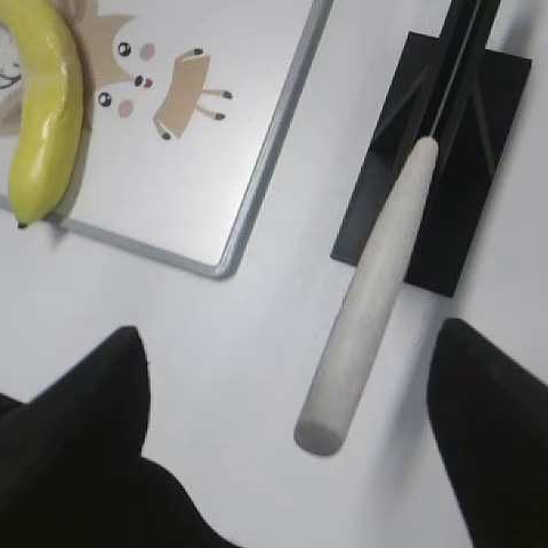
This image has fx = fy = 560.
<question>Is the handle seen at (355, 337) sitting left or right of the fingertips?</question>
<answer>right</answer>
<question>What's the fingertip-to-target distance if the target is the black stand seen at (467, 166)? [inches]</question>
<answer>9</answer>
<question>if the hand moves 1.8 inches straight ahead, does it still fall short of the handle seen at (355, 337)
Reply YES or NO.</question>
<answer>YES</answer>
